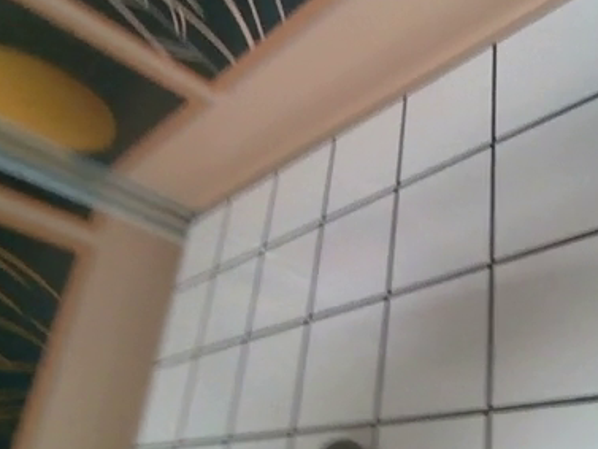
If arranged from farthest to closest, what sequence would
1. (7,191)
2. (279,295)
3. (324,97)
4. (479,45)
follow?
1. (7,191)
2. (324,97)
3. (279,295)
4. (479,45)

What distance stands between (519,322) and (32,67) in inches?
22.56

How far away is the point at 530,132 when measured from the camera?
1.419ft

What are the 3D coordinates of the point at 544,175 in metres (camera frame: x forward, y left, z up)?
(0.407, -0.165, 0.033)

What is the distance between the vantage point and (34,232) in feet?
2.695

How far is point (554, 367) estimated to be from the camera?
1.117 ft

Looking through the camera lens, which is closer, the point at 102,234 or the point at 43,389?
the point at 43,389

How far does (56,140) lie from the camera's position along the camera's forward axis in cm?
82.7

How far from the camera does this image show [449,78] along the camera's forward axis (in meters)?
0.538

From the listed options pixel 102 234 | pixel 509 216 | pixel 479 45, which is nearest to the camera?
pixel 509 216

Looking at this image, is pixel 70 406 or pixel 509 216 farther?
pixel 70 406

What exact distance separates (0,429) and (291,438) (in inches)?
15.61

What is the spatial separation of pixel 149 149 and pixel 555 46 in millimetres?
516

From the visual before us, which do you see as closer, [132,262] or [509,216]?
[509,216]

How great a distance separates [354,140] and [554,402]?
354 millimetres

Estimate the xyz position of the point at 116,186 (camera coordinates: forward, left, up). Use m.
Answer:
(0.878, 0.240, 0.049)

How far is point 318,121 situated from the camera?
2.255ft

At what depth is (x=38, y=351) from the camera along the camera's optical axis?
0.780m

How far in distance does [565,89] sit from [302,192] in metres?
0.306

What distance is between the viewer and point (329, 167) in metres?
0.639

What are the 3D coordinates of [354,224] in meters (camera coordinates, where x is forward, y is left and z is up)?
(0.564, -0.051, 0.000)

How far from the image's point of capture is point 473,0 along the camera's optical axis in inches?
20.26

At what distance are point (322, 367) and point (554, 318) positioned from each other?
0.714 feet
